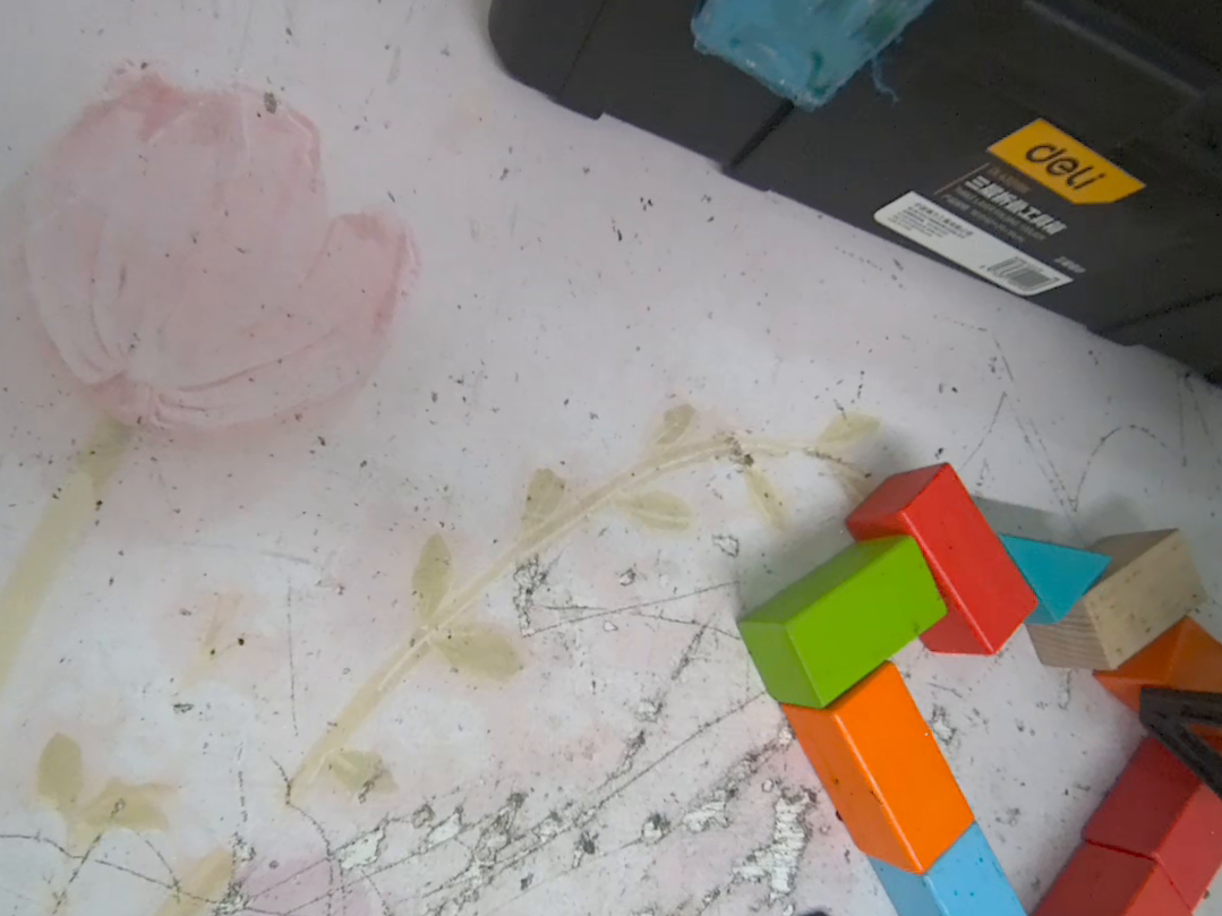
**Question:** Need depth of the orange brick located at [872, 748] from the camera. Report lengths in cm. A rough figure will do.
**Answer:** 25 cm

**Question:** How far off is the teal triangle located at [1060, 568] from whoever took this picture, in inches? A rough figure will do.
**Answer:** 11 in

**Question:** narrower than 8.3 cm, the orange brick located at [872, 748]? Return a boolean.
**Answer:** True

